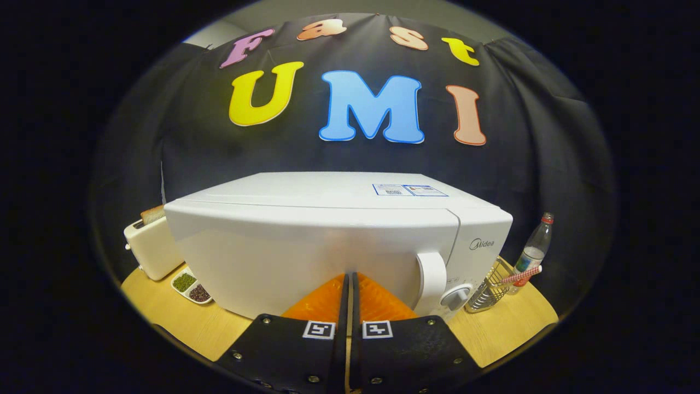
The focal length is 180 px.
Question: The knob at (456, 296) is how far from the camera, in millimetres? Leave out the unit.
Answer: 139

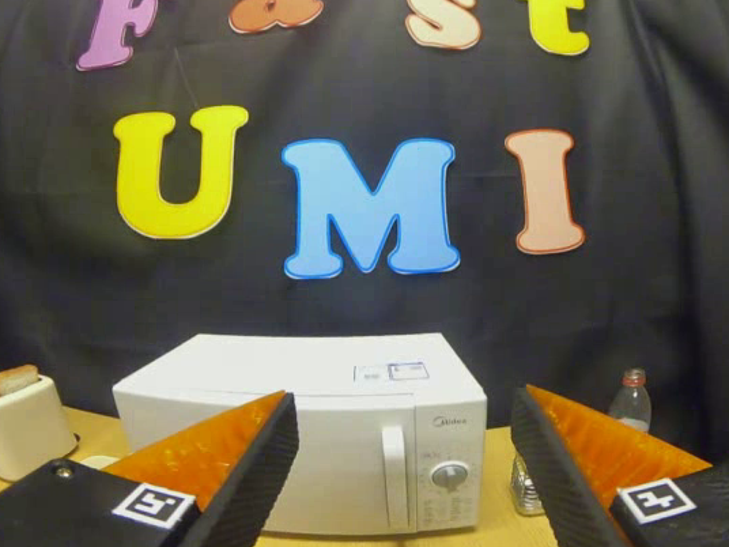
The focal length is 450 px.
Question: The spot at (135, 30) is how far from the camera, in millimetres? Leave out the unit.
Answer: 821

